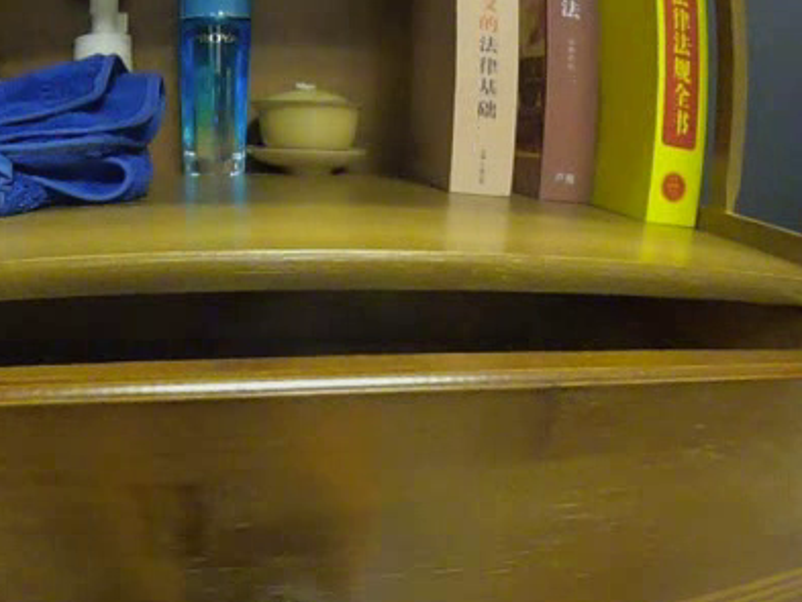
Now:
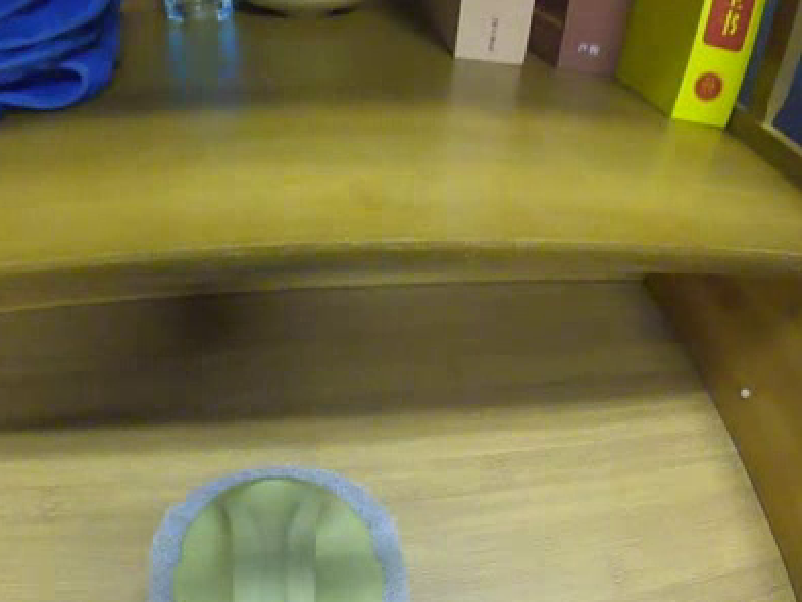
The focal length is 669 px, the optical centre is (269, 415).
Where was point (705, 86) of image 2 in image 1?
[670, 187]
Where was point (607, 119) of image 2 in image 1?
[590, 220]
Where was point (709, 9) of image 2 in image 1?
[662, 111]
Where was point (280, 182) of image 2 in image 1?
[313, 231]
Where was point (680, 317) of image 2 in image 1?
hidden
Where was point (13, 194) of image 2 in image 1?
[60, 235]
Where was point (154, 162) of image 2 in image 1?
[193, 223]
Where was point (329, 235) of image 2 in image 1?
[366, 252]
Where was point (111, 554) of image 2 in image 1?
out of view
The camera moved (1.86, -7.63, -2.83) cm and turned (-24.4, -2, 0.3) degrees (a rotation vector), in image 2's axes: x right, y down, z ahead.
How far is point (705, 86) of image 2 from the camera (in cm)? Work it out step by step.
In image 1: (670, 187)
Lens distortion: too large to triangulate
Estimated depth ≈ 24.4 cm
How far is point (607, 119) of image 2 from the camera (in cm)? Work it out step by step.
In image 1: (590, 220)
Lens distortion: too large to triangulate
Estimated depth ≈ 25.4 cm
